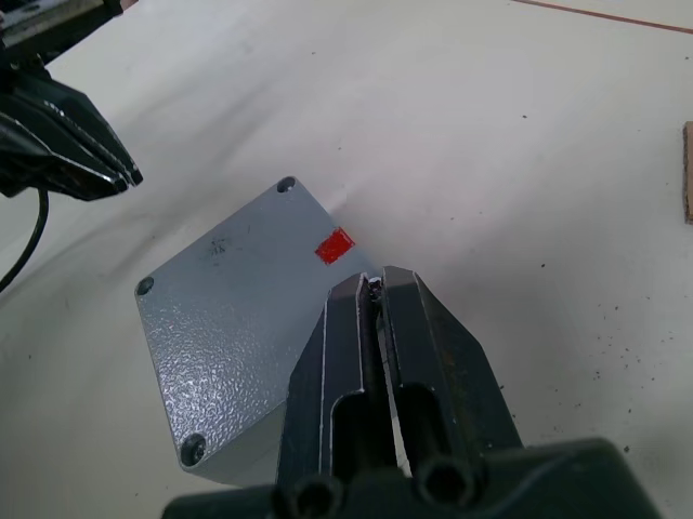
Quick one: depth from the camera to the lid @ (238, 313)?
125 mm
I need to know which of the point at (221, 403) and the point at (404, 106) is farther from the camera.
The point at (404, 106)
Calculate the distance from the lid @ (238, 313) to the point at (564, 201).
141 mm
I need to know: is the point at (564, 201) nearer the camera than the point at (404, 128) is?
Yes
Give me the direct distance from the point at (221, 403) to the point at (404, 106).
193 mm
